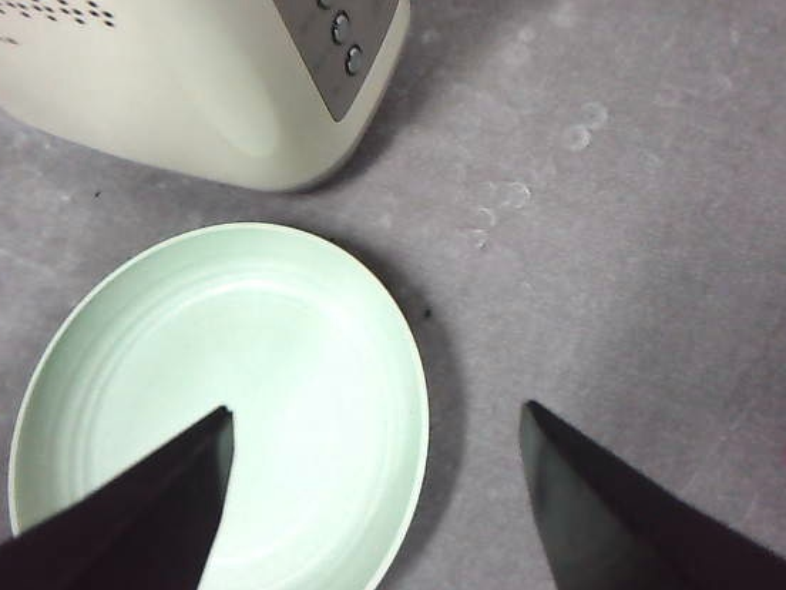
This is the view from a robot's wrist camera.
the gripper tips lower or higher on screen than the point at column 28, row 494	higher
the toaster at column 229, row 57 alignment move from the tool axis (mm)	left 56 and up 59
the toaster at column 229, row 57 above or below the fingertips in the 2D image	above
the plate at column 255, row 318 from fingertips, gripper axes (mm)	left 62, down 70 and forward 193
